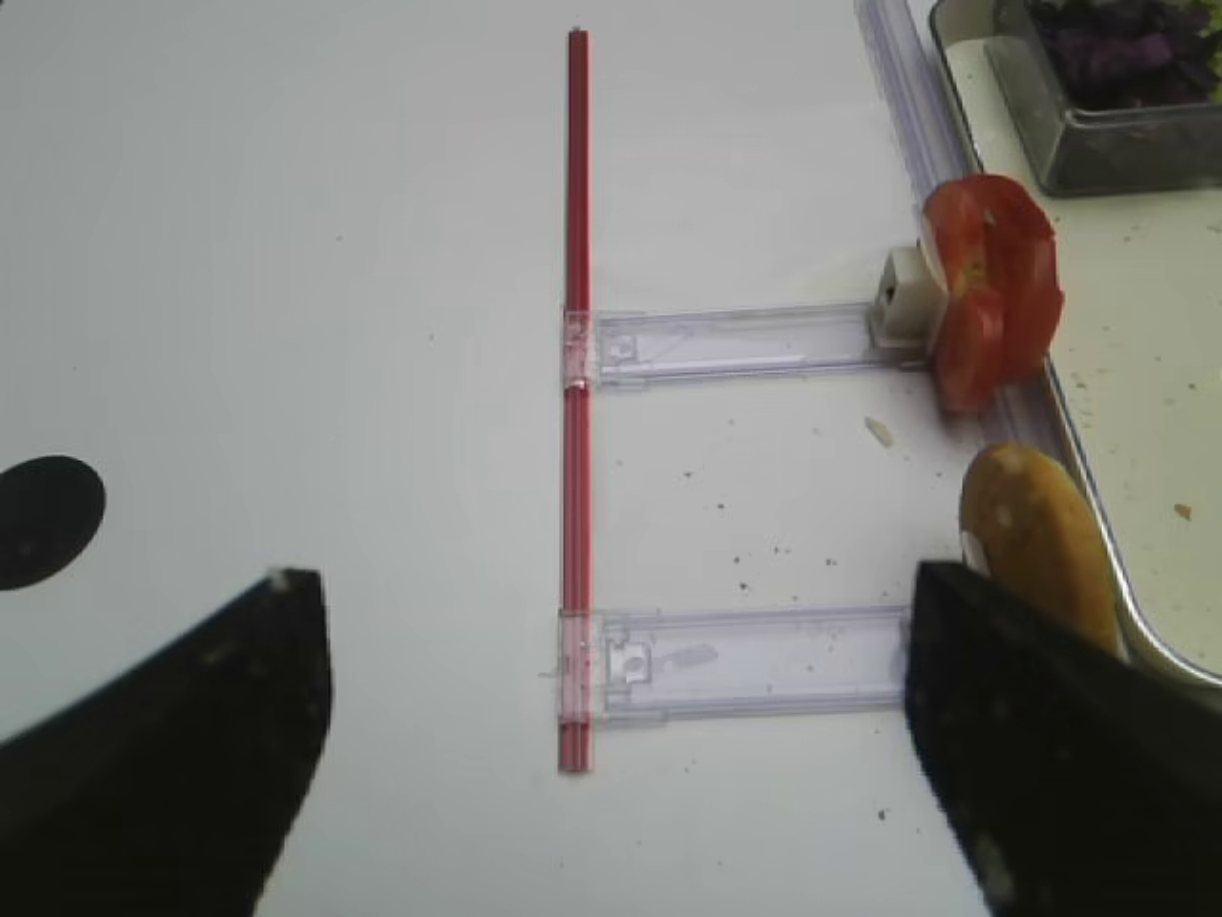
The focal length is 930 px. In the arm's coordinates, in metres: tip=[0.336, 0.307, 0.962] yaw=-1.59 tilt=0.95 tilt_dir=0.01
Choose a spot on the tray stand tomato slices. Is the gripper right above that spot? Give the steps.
Tray stand tomato slices: at (984, 289)
Spot straight below the gripper: (638, 859)
Error right in the image ~ 0.122 m
Error up in the image ~ 0.166 m
Image right, in the arm's axes = (cos(yaw), sin(yaw)) = (cos(-1.59), sin(-1.59)) = (-0.019, -1.000)
Image up, in the arm's axes = (-sin(yaw), cos(yaw)) = (1.000, -0.019)
Move = error right * image right + error up * image up = 0.122 * (-0.019, -1.000) + 0.166 * (1.000, -0.019) = (0.164, -0.125) m
Target = tip + move = (0.336, 0.307) + (0.164, -0.125) = (0.500, 0.182) m
Length of the move = sqrt(0.164**2 + (-0.125)**2) = 0.206 m
Lined up (within 0.02 m)? 0.206 >= 0.02, so no
